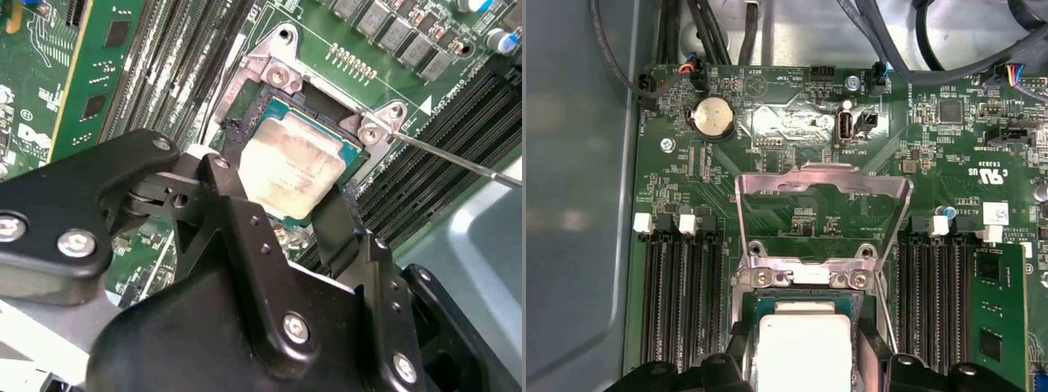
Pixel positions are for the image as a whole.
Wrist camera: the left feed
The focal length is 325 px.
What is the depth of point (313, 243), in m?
0.179
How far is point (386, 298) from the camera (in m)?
0.087
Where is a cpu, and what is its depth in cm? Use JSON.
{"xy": [289, 163], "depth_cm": 13.9}
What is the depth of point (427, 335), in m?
0.101
